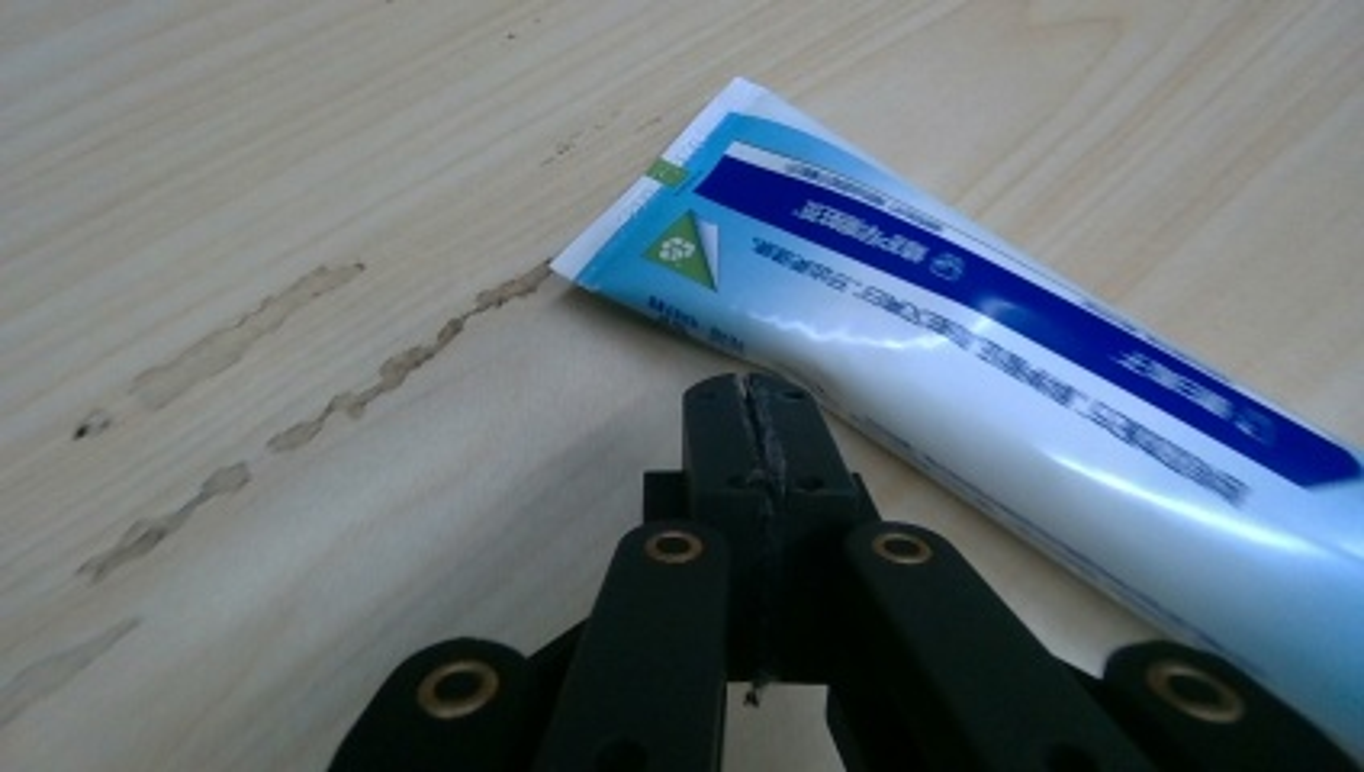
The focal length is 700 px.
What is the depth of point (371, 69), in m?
0.153
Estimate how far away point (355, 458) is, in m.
0.122
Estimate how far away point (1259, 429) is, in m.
0.114
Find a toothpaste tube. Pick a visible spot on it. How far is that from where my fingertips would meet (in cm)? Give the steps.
Where the fingertips would meet: at (741, 432), depth: about 11.4 cm
Toothpaste tube: at (966, 345), depth: about 11.8 cm
Forward = object depth - fingertip depth = 11.8 - 11.4 = 0.4 cm
Right of the fingertips: about 3.9 cm
Down from the fingertips: about -1.4 cm
Distance = sqrt(forward^2 + right^2 + down^2) = sqrt(0.4^2 + 3.9^2 + (-1.4)^2) = 4.2 cm
